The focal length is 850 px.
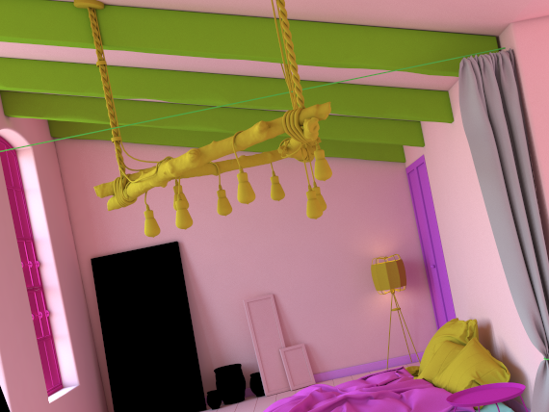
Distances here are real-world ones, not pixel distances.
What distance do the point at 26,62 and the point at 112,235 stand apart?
13.1 ft

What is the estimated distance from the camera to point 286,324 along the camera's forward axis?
1133 centimetres

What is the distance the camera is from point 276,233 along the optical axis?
1140 cm

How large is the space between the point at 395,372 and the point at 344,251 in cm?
328

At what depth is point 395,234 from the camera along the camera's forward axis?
37.3 feet

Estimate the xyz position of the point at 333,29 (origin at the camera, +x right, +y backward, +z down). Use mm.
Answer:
(400, -5765, -1182)

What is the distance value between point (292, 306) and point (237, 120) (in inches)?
116

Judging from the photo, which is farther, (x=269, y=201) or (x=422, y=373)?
(x=269, y=201)

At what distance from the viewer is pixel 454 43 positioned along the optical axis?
5737 millimetres

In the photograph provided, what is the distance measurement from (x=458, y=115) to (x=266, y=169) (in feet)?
14.3

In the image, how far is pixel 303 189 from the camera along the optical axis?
11.4 m

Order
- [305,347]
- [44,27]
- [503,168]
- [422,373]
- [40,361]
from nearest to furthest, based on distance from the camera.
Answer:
[503,168]
[44,27]
[422,373]
[40,361]
[305,347]

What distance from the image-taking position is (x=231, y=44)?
19.0ft

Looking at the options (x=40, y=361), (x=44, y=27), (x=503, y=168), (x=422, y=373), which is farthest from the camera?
(x=40, y=361)

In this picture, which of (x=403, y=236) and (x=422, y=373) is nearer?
(x=422, y=373)

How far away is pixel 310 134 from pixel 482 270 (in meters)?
3.69

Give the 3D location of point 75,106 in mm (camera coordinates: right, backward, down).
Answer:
(-2172, -9677, -1089)

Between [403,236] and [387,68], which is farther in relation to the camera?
[403,236]

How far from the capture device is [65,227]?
11.2 m

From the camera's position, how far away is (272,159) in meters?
5.94

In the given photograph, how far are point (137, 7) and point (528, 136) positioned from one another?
271 centimetres

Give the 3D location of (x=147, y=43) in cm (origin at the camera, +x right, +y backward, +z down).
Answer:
(-83, -580, -107)

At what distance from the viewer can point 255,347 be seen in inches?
436
